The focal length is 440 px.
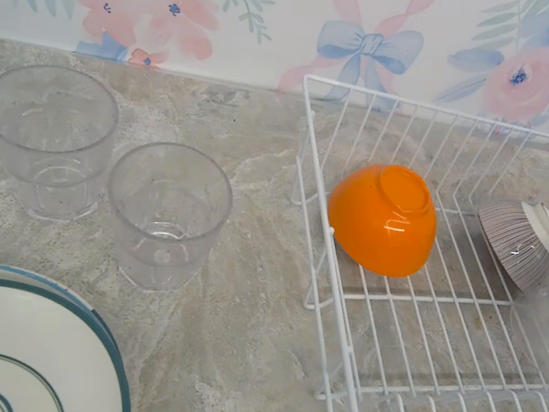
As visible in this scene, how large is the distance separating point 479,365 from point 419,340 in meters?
0.068

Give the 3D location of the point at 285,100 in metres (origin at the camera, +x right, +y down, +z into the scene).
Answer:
(0.017, -0.124, 0.563)

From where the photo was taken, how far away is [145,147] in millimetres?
343

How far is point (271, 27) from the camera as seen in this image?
1.749 ft

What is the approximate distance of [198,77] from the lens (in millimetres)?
557

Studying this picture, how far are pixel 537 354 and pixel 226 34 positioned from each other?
487mm

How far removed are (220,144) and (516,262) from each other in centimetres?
33.5

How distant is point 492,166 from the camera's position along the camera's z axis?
2.057 feet

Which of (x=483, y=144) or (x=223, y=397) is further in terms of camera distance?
(x=483, y=144)

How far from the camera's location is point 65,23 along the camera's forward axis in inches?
19.85

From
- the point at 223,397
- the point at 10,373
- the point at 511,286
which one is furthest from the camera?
the point at 511,286

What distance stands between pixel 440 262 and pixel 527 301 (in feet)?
0.384

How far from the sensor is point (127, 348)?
0.344 metres

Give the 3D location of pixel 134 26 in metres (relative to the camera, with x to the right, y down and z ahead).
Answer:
(-0.151, -0.185, 0.516)

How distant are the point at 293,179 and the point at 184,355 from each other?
21.5 cm

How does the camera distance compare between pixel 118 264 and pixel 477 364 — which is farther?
pixel 477 364

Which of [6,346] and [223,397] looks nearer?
[6,346]

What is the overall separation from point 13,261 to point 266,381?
21.0 centimetres

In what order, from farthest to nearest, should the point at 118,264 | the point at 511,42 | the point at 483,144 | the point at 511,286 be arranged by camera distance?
the point at 483,144, the point at 511,42, the point at 511,286, the point at 118,264

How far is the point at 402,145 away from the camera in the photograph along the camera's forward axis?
590mm

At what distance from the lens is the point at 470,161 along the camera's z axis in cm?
61.6

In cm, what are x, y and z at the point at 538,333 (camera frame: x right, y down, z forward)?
(29.7, 13.4, 46.6)

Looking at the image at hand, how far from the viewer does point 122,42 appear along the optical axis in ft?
1.731
